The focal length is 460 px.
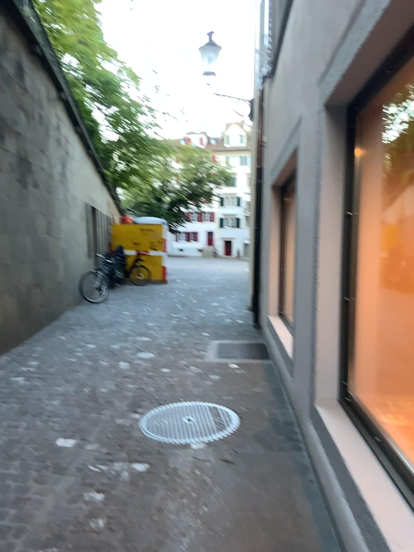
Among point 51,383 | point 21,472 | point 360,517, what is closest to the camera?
point 360,517

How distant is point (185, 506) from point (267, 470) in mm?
571

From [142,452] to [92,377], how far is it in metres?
1.67

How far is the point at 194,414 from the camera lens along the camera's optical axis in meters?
3.48

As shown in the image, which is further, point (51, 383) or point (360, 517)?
point (51, 383)

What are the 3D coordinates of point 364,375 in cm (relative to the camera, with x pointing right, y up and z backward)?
(91, -61, -264)

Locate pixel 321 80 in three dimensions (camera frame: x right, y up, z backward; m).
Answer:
(0.64, 1.06, -2.55)

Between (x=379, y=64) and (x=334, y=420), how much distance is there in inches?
69.7

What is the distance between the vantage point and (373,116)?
2.56m

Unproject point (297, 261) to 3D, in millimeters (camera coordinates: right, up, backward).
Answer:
(643, 64, -3225)

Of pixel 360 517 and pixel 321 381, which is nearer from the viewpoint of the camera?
pixel 360 517

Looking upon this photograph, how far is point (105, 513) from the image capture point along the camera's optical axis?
7.23 ft

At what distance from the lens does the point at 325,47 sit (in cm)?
246

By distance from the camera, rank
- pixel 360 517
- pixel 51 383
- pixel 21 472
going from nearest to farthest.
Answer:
pixel 360 517 < pixel 21 472 < pixel 51 383

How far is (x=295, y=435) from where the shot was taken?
3.03 m

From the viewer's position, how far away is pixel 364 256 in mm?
2594

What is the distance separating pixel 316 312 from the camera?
268cm

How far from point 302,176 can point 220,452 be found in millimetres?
1919

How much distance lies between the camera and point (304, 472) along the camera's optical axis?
2.56 meters

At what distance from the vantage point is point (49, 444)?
2922mm

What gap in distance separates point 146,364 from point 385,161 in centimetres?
328

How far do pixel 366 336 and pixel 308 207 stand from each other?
88cm
